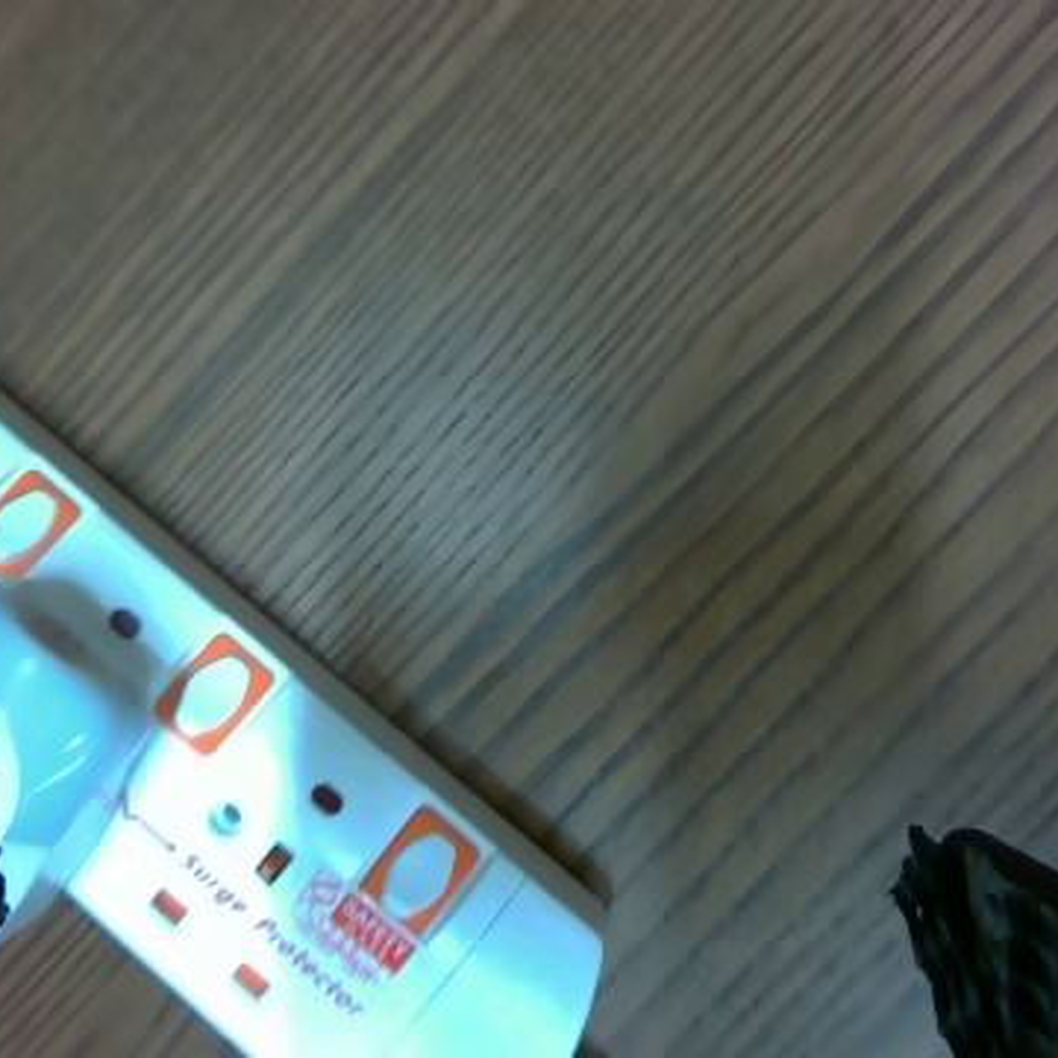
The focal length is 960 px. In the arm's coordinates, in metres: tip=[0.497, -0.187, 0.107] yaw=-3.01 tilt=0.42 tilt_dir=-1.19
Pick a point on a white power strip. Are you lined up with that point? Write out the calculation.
White power strip: pixel (315, 886)
Going straight down, the gripper lands at: (527, 672)
Error right in the image ≈ -0.041 m
Error up in the image ≈ -0.040 m
Image right, in the arm's axes = (cos(yaw), sin(yaw)) = (cos(-3.01), sin(-3.01)) = (-0.991, -0.131)
Image up, in the arm's axes = (-sin(yaw), cos(yaw)) = (0.131, -0.991)
Move = error right * image right + error up * image up = -0.041 * (-0.991, -0.131) + (-0.040) * (0.131, -0.991) = (0.035, 0.045) m
New position = tip + move = (0.497, -0.187) + (0.035, 0.045) = (0.532, -0.142) m
Distance to move = sqrt(0.035^2 + 0.045^2) = 0.057 m
Lined up (within 0.02 m)? 0.057 >= 0.02, so no
